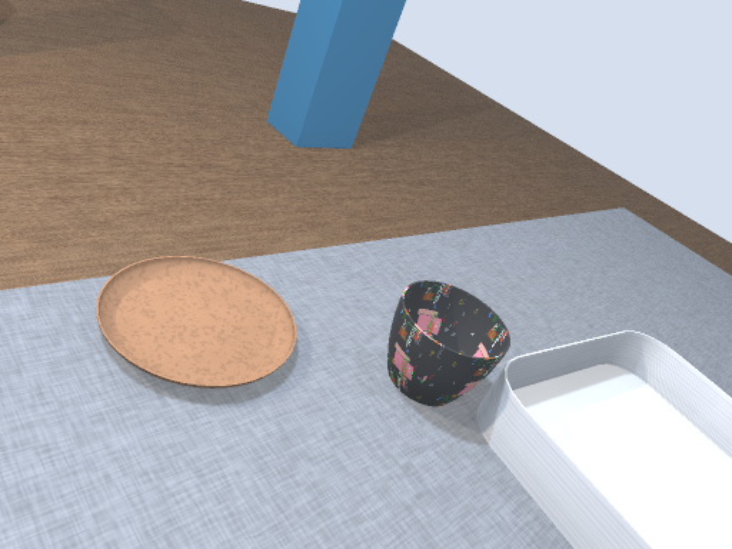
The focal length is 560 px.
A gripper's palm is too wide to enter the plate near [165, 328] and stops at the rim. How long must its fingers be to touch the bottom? approximately 1 centimetre
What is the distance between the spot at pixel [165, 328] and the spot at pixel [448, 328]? approximately 24 centimetres
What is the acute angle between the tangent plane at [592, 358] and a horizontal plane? approximately 90°
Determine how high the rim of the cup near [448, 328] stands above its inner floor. approximately 6 centimetres
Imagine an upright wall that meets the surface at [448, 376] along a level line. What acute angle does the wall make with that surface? approximately 9°
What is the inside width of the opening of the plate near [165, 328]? approximately 15 centimetres
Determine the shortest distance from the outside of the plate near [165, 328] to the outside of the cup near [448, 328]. approximately 8 centimetres
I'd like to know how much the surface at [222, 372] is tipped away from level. approximately 1°
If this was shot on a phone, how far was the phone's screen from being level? approximately 60°
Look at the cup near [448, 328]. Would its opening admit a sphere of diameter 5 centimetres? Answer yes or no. yes
